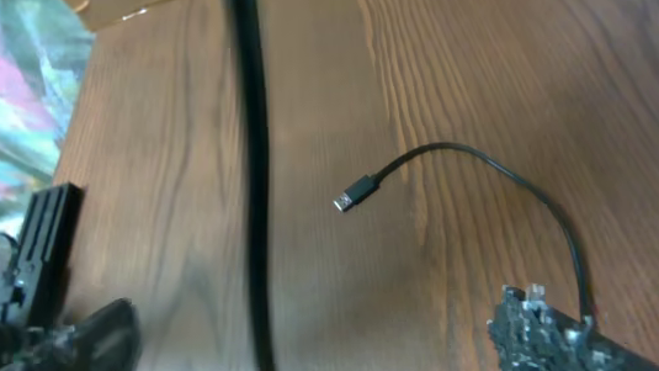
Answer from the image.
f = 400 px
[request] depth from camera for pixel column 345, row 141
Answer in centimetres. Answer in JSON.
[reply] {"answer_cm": 41.1}
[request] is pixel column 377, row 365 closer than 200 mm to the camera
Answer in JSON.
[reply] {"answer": false}
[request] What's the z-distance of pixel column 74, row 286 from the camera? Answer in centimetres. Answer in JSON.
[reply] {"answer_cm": 41.6}
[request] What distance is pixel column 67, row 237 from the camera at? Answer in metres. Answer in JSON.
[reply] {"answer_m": 0.448}
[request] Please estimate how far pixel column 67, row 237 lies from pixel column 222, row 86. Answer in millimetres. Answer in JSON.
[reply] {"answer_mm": 260}
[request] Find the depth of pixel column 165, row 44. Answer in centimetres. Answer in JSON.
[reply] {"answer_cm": 59.8}
